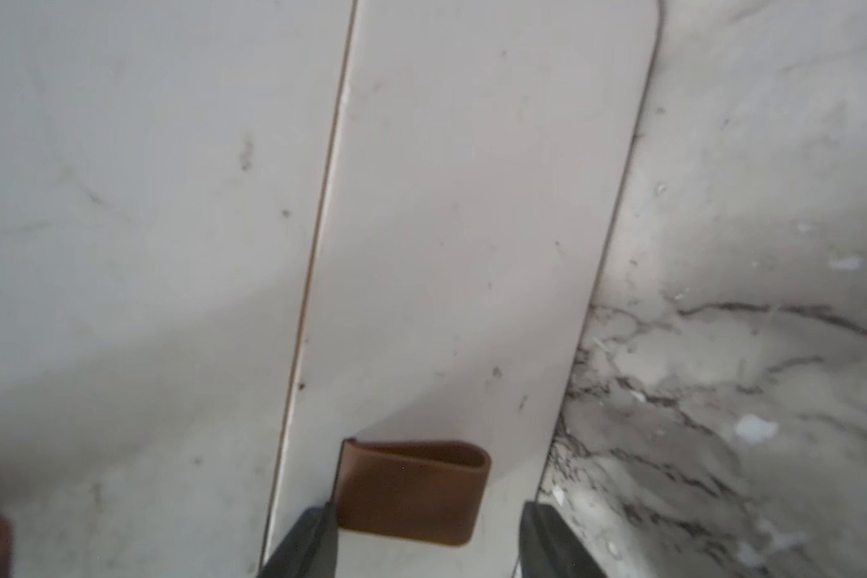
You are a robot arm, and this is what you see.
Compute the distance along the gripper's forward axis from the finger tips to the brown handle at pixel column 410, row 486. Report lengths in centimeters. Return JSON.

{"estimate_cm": 0.5}

